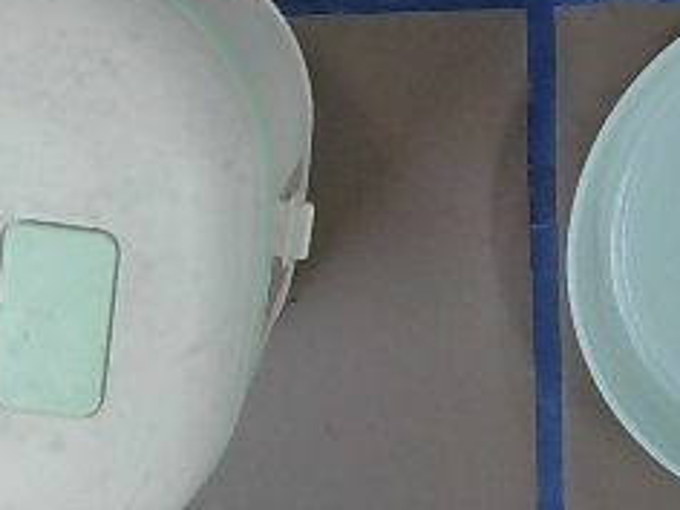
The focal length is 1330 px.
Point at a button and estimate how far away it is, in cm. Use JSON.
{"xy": [56, 295], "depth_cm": 30.1}
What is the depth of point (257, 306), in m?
0.334
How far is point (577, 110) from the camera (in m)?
0.480
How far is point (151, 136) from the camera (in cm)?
29.8
